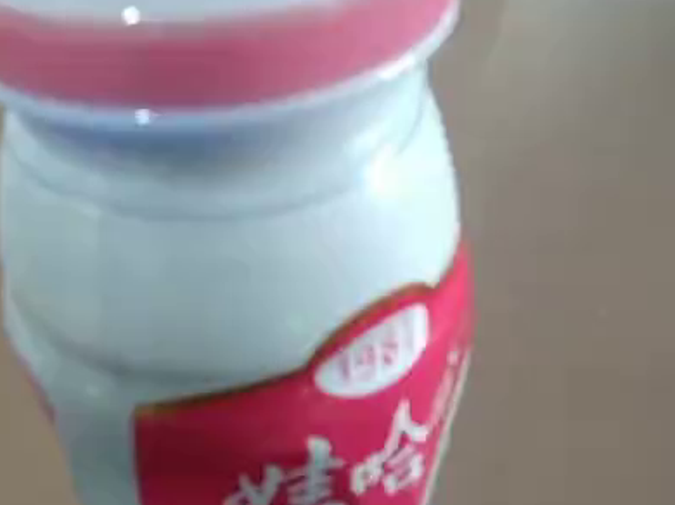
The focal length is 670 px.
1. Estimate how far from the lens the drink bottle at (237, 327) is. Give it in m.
0.057
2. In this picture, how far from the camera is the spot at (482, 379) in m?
0.243
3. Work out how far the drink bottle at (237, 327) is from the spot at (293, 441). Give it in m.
0.014
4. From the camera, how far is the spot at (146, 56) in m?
0.048
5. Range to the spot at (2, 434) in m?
0.227
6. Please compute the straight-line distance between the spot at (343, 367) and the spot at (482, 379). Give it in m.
0.192
